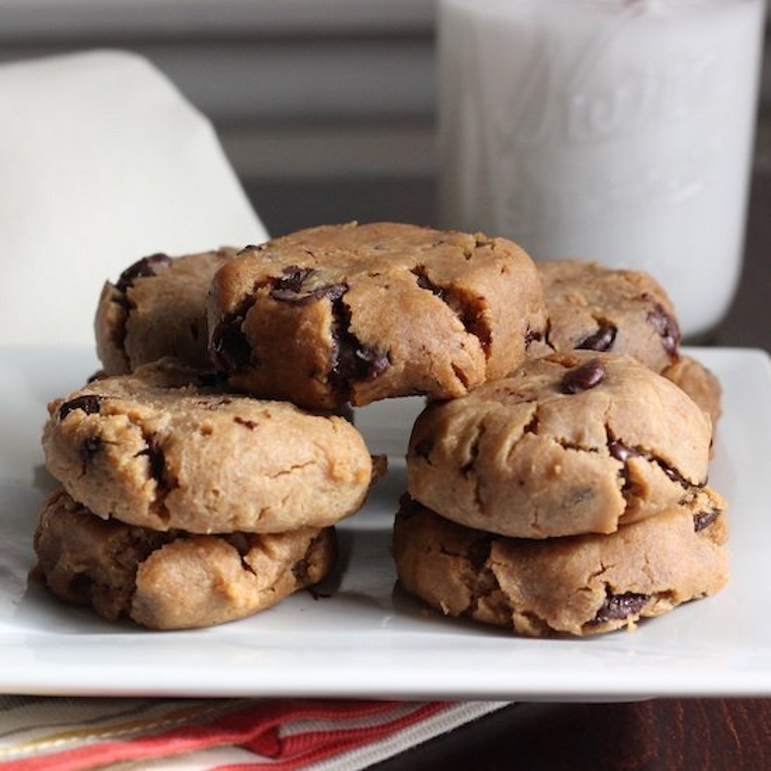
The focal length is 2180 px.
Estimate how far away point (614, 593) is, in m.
0.370
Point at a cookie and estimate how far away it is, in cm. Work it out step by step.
Pixel: (372, 313)
Edge pixels: (209, 324), (543, 304)
Apparent size = √((543 − 209)² + (324 − 304)²) = 335 px
Actual size ≈ 5.9 cm
Depth = focal length × actual size / apparent size = 2180 × 5.9 / 335 = 38.4 cm
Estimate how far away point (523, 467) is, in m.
0.364
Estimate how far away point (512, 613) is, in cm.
37.2
